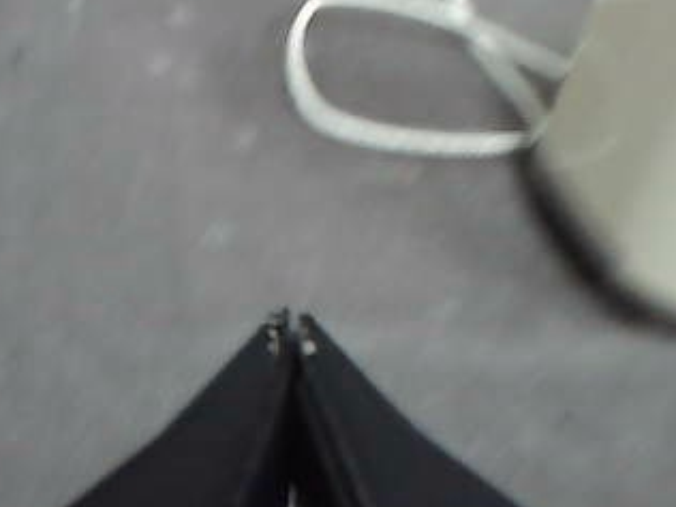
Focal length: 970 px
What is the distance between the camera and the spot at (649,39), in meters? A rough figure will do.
0.41 m
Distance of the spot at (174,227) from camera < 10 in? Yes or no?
No
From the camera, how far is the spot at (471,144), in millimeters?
538 mm
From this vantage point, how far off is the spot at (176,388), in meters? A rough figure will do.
0.34 m
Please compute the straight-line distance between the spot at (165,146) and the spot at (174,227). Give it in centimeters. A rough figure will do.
7 cm
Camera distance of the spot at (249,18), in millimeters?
619 mm
